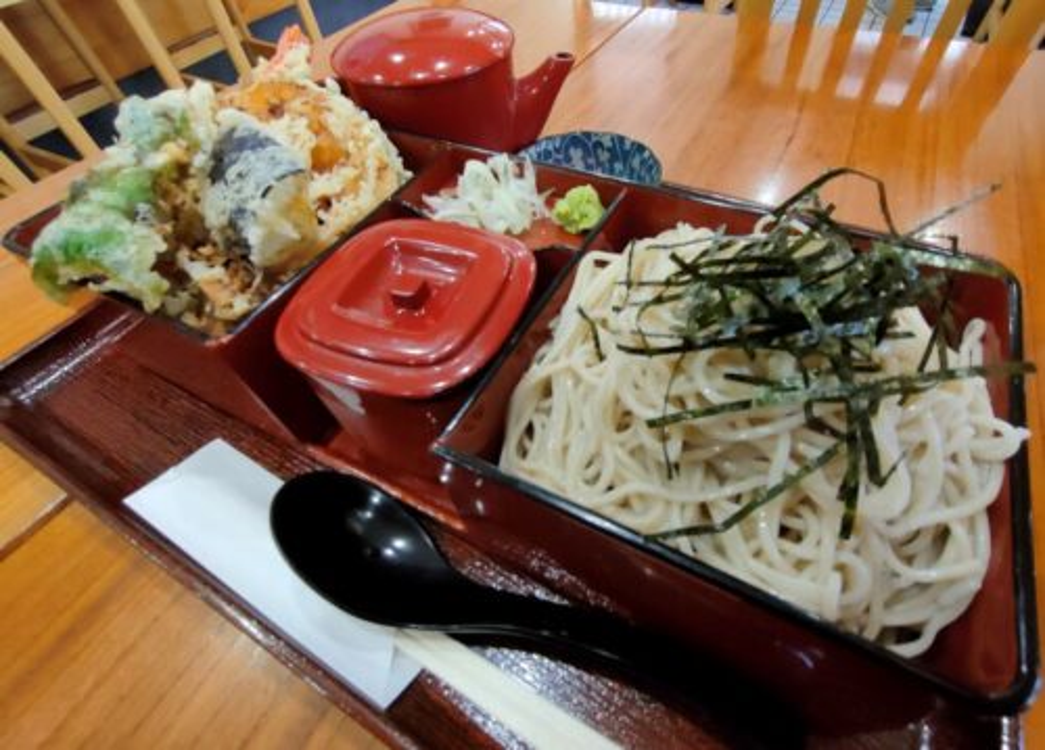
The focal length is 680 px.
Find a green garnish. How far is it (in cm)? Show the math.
Position in the image: (807, 324)
Edge pixels: (619, 345), (1025, 362)
Size in the image = sqrt((1025 - 619)^2 + (362 - 345)^2) = 406 px
True size ≈ 13.4 cm
Distance from the camera = focal length * true size / size in the image = 680 * 13.4 / 406 = 22.4 cm
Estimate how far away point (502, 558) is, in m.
0.258
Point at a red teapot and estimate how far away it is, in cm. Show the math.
Position in the image: (448, 78)
Edge pixels: (335, 51), (552, 101)
Size in the image = sqrt((552 - 335)^2 + (101 - 51)^2) = 223 px
True size ≈ 12.0 cm
Distance from the camera = focal length * true size / size in the image = 680 * 12.0 / 223 = 36.6 cm
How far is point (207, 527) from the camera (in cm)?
26.8
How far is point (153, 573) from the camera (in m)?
0.265
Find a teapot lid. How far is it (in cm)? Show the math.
Position in the image: (421, 47)
Edge pixels: (331, 59), (513, 34)
Size in the image = sqrt((513 - 331)^2 + (59 - 34)^2) = 184 px
True size ≈ 9.9 cm
Distance from the camera = focal length * true size / size in the image = 680 * 9.9 / 184 = 36.6 cm
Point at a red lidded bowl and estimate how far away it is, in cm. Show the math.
Position in the image: (404, 329)
Edge pixels: (335, 414), (485, 232)
Size in the image = sqrt((485 - 335)^2 + (414 - 232)^2) = 236 px
True size ≈ 8.9 cm
Distance from the camera = focal length * true size / size in the image = 680 * 8.9 / 236 = 25.6 cm
